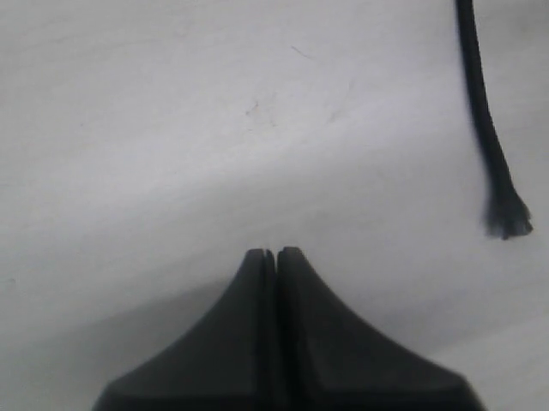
<question>How far is the point at x=305, y=105 from the point at x=277, y=106? [cm]</question>
<answer>1.4</answer>
<question>How far is the point at x=286, y=23 from the point at x=441, y=271? [cm]</question>
<answer>14.0</answer>
<question>How far is the point at x=39, y=60 from the point at x=439, y=358? [cm]</question>
<answer>23.4</answer>
<question>Report the depth value at the point at x=277, y=106. [cm]</question>
<answer>20.2</answer>
<question>47 centimeters — is the point at x=139, y=124 closer than that to the camera?</question>
<answer>yes</answer>
<question>Estimate the distance between the camera and the point at x=439, y=358. [cm]</question>
<answer>20.6</answer>
<question>What distance separates the point at x=39, y=60 from the camera? [cm]</question>
<answer>19.5</answer>
<question>how far away is the point at x=286, y=23 from the camera in this shot
[cm]</question>
<answer>20.2</answer>
